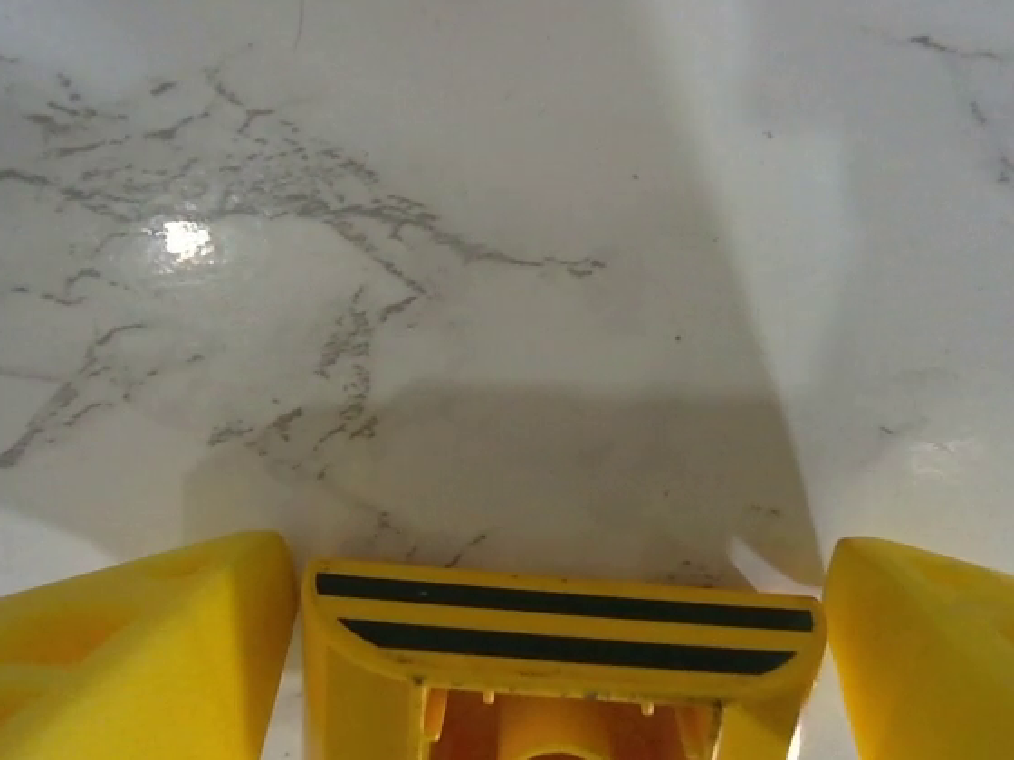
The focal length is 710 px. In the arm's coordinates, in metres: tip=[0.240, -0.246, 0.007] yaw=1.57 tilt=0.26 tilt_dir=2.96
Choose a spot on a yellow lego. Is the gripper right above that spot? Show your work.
Yellow lego: at (564, 630)
Going straight down, the gripper lands at: (558, 572)
Offset right in the image ≈ 0.000 m
Offset up in the image ≈ 0.003 m
Image right, in the arm's axes = (cos(yaw), sin(yaw)) = (cos(1.57), sin(1.57)) = (0.001, 1.000)
Image up, in the arm's axes = (-sin(yaw), cos(yaw)) = (-1.000, 0.001)
Move = offset right · image right + offset up · image up = 0.000 · (0.001, 1.000) + 0.003 · (-1.000, 0.001) = (-0.003, 0.000) m
Goal = tip + move = (0.240, -0.246) + (-0.003, 0.000) = (0.237, -0.246) m
Distance to move = √((-0.003)² + 0.000²) = 0.003 m
Lined up (within 0.02 m)? 0.003 < 0.02, so yes
